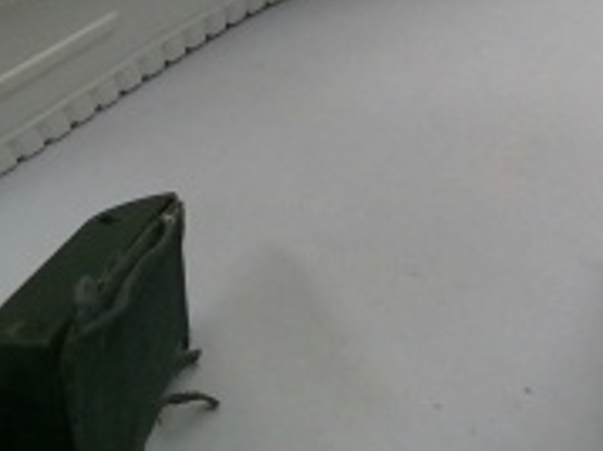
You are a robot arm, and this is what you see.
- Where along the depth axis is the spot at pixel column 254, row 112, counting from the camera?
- 13.6 centimeters
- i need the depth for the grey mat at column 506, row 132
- 12.8 centimeters
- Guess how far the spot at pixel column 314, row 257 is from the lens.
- 11.6 centimeters
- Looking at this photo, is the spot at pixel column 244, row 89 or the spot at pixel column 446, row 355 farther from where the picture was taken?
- the spot at pixel column 244, row 89
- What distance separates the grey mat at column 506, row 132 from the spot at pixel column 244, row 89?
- 5.0 centimeters
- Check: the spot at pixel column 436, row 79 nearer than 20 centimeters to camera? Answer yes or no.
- yes
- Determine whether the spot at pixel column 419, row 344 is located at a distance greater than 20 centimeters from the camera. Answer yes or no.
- no
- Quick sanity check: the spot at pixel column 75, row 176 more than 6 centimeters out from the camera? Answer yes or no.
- yes
